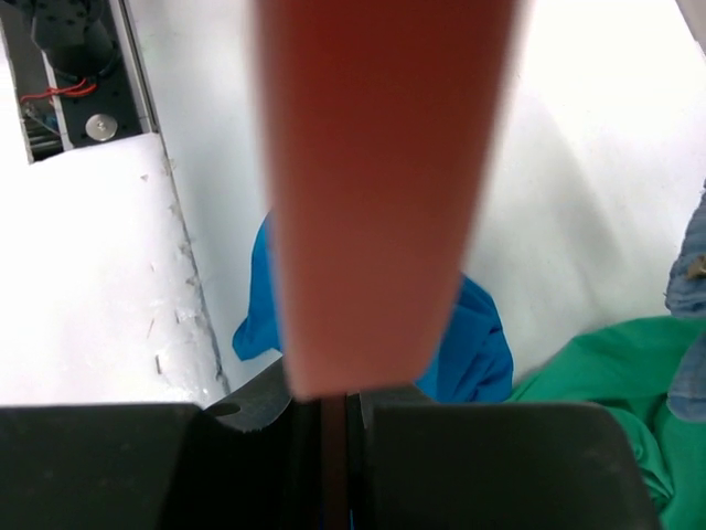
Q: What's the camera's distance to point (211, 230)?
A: 17.6 in.
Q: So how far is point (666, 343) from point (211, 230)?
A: 18.6 in.
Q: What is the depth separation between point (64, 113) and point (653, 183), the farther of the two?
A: 3.2 in.
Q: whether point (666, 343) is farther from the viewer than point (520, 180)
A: No.
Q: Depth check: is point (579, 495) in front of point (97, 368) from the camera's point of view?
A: Yes.
